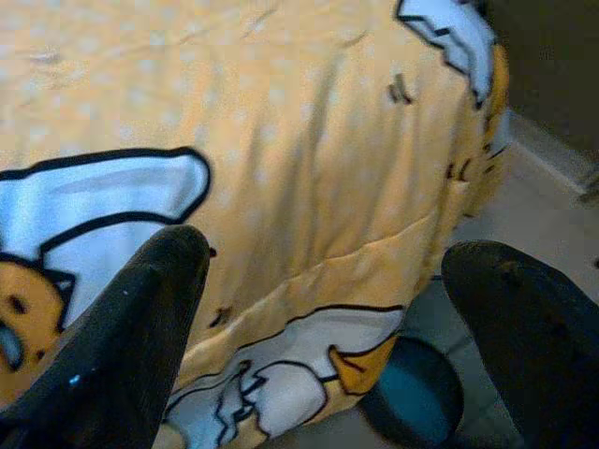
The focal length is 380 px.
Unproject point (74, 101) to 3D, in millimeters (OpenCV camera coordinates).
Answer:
(-142, -77, 239)

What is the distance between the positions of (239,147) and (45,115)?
118mm

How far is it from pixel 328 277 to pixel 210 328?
0.12m

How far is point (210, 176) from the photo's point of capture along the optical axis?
9.72 inches

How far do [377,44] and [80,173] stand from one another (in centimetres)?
23.5

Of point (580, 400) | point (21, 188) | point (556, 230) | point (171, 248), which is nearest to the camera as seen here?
point (580, 400)

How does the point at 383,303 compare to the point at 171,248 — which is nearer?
the point at 171,248

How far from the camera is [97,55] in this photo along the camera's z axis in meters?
0.26

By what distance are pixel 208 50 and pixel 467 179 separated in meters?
0.31

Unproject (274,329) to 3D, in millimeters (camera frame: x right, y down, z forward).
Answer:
(-25, 105, 377)

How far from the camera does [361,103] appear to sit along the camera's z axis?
29.2 centimetres

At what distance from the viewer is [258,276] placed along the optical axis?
306mm

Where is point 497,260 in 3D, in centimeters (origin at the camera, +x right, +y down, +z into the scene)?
(4.3, 0.8, 8.3)

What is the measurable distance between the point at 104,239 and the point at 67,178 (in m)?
0.04

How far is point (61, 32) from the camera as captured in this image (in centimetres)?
26.7

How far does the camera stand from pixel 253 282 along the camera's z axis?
0.31 m

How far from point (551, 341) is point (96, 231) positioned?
0.750 ft

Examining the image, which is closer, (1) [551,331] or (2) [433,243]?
(1) [551,331]

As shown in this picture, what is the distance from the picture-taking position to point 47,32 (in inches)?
10.47

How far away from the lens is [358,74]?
0.956ft

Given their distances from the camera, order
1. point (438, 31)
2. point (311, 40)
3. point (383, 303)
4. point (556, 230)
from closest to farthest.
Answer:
1. point (311, 40)
2. point (438, 31)
3. point (383, 303)
4. point (556, 230)

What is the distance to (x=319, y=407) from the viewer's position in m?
0.43
